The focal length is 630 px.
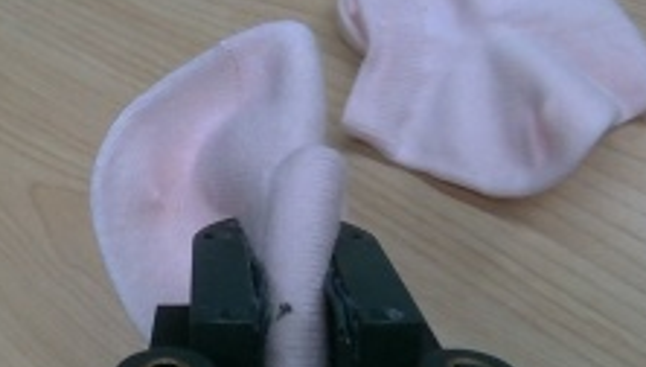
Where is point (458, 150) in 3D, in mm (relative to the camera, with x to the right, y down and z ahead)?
(37, -9, 186)

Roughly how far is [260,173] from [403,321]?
0.05 metres

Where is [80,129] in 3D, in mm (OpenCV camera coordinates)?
(-80, -18, 202)

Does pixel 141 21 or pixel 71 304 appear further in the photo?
pixel 141 21

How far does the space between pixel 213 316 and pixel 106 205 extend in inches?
2.41

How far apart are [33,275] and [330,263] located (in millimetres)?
110

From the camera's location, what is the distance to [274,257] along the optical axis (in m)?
0.09

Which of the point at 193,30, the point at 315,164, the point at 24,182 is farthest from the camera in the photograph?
the point at 193,30

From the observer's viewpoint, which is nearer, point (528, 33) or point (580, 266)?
point (580, 266)

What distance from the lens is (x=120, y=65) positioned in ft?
0.73

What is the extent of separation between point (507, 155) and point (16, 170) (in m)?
0.15

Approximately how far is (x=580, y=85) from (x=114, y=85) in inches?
5.65

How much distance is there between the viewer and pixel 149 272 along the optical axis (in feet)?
0.40

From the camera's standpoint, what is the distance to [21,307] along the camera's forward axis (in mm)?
159

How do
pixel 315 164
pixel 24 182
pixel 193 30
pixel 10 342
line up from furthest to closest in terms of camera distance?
1. pixel 193 30
2. pixel 24 182
3. pixel 10 342
4. pixel 315 164

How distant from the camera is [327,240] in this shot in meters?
0.09

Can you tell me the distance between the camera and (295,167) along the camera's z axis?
0.10 m

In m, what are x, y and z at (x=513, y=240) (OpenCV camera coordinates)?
(0.050, 0.015, 0.176)

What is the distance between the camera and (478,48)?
0.20 metres

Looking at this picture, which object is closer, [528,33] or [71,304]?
[71,304]

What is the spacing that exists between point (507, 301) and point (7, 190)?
0.15 metres

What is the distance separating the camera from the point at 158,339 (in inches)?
3.25

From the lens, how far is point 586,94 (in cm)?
17.5
